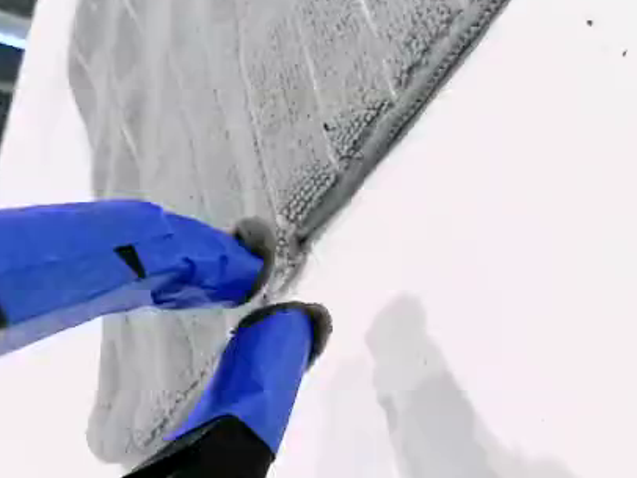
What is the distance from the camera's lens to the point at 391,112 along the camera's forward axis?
159 mm

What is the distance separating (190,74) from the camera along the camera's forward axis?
0.889 feet

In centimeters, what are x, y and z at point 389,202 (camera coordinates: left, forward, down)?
(-1.6, 16.0, -0.8)

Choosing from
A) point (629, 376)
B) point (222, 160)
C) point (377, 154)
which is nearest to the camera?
point (629, 376)

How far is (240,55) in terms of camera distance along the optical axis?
23.0cm

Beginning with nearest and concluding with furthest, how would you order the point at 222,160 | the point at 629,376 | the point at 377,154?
1. the point at 629,376
2. the point at 377,154
3. the point at 222,160

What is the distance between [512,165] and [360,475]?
3.05 inches

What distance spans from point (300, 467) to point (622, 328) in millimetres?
98

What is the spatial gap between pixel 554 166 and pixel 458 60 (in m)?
0.037

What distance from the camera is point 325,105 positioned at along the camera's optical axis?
180 millimetres

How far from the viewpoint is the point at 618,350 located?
108mm

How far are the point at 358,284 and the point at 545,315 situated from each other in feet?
0.181

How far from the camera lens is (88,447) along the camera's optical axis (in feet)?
1.062

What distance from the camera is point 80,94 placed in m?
0.434

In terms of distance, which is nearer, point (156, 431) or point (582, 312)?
point (582, 312)

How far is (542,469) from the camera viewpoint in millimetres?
118

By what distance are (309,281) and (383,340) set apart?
0.115ft

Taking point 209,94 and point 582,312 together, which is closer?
point 582,312

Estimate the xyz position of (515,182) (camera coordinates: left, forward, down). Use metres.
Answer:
(-0.037, 0.130, -0.010)

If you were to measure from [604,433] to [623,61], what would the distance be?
0.195 ft

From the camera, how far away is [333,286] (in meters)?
0.176

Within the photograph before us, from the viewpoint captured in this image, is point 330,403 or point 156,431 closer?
point 330,403

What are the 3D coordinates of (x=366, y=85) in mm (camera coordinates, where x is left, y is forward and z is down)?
(-11, 166, -36)
